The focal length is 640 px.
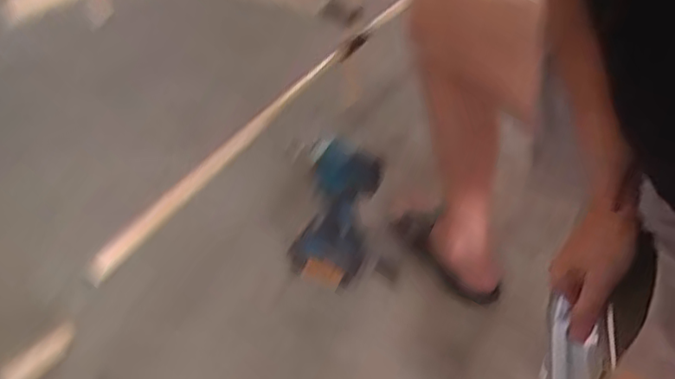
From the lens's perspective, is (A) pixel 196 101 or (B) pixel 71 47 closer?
(B) pixel 71 47

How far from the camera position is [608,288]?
56.2 cm

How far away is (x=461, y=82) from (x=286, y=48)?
4.588ft

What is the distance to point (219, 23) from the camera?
1.970 m

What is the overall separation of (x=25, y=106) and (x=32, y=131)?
0.168 ft

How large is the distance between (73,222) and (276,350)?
27.68 inches

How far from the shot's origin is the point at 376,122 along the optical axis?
4.508 ft

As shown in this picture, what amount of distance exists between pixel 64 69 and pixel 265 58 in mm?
752

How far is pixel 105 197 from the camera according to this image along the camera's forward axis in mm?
1530

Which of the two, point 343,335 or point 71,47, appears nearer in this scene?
point 343,335

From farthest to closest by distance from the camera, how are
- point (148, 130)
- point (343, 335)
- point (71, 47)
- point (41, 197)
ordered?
point (148, 130), point (71, 47), point (41, 197), point (343, 335)

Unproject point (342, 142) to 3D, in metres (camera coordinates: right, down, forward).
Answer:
(0.007, -0.069, 0.934)

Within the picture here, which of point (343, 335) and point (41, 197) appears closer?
point (343, 335)

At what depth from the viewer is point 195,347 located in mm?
935

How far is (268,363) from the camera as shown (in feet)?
3.094

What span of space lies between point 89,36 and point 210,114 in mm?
427

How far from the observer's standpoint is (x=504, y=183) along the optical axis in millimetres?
1160

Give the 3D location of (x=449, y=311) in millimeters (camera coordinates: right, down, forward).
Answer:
(183, 198, 1044)

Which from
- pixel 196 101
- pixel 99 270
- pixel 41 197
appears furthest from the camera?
pixel 196 101

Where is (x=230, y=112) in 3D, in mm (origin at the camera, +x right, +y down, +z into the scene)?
(-320, -229, 1917)

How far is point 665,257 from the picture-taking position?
1.616 feet

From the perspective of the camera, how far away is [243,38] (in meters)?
2.027

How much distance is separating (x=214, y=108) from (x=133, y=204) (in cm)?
42.3
